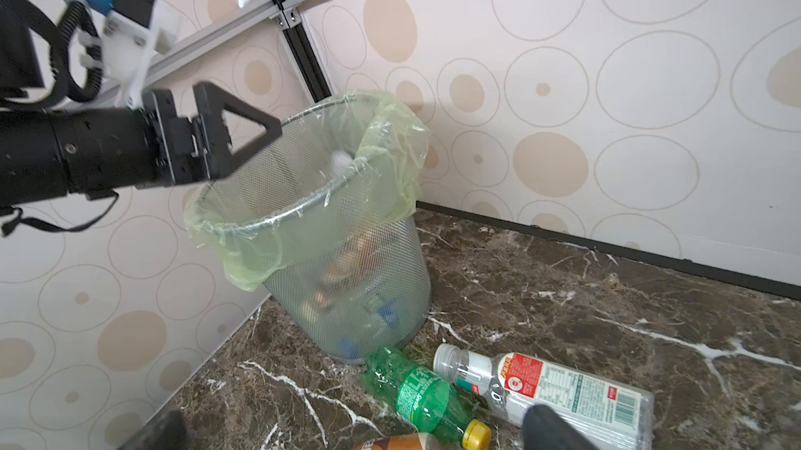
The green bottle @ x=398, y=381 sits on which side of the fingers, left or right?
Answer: Right.
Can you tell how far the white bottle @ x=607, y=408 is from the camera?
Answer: 12.3 inches.
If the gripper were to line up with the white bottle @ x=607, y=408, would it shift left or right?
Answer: Right.
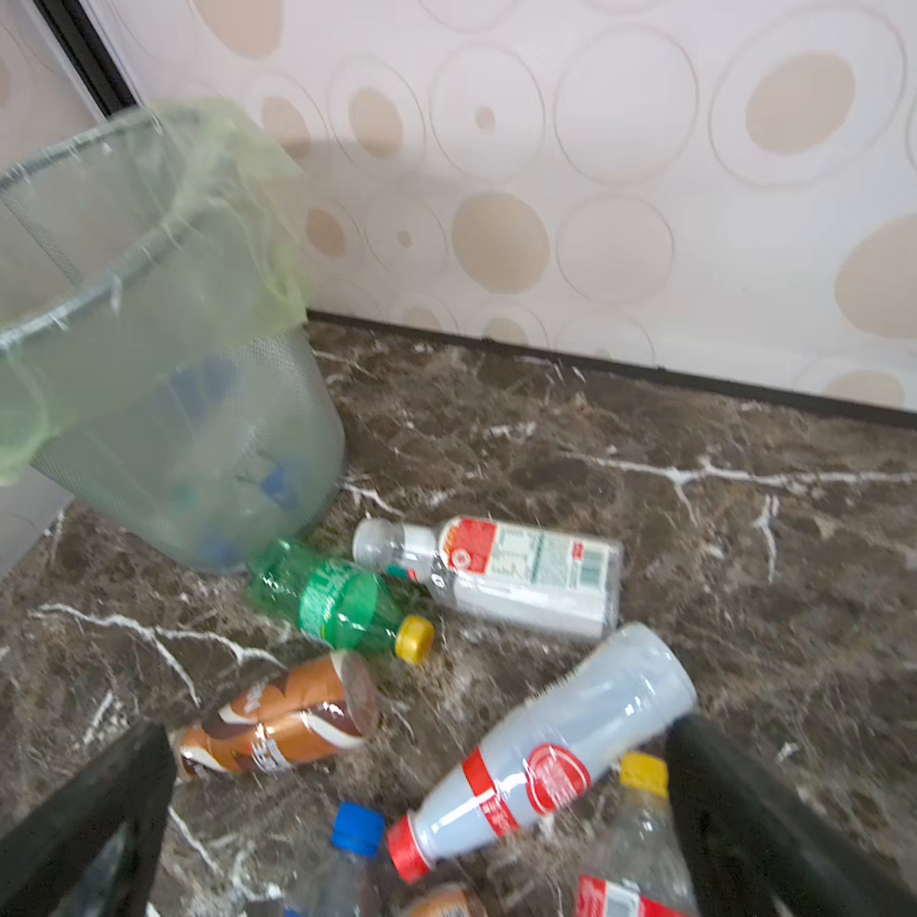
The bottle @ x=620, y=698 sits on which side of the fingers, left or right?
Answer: Right.
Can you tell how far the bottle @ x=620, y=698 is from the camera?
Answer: 12.0 inches.
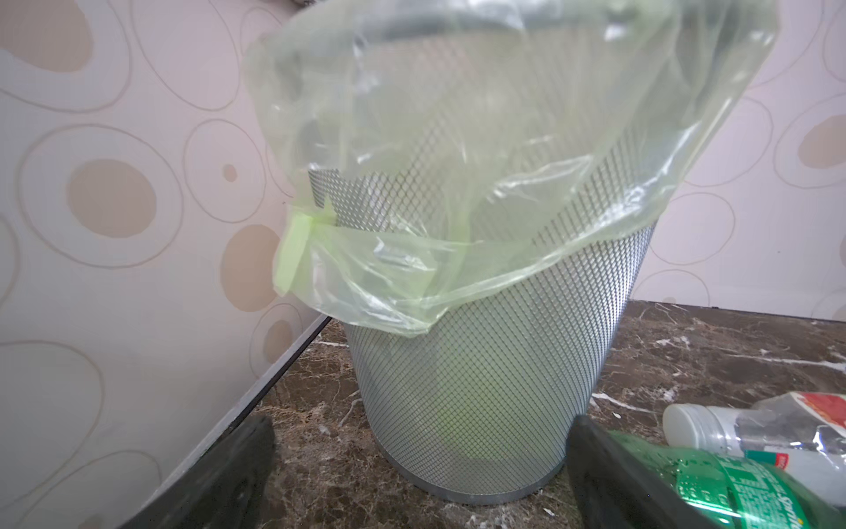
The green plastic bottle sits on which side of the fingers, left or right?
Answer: Right.
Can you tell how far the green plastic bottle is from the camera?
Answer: 6.7 inches.
